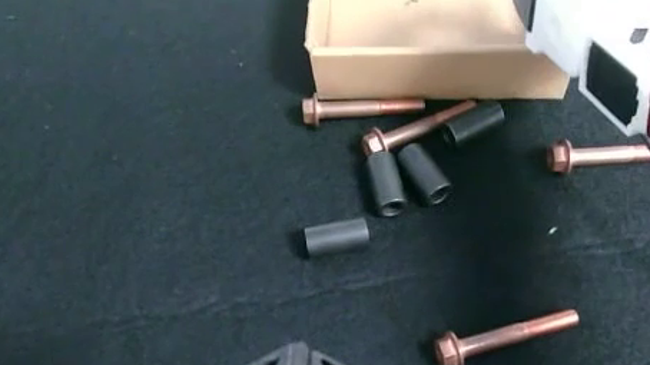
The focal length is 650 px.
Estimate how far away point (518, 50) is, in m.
0.35
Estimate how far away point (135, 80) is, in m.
0.40
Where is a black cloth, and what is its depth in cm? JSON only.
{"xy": [112, 175], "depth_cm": 37.4}
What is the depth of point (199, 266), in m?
0.35
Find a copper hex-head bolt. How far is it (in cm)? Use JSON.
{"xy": [315, 108], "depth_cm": 37.6}
